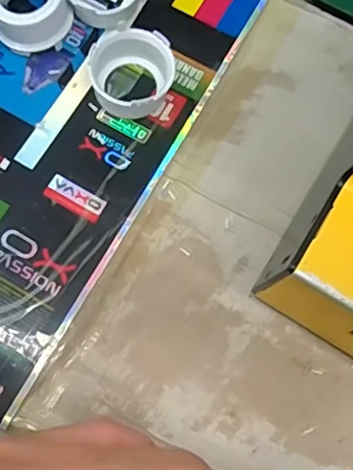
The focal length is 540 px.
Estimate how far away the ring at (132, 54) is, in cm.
34.9
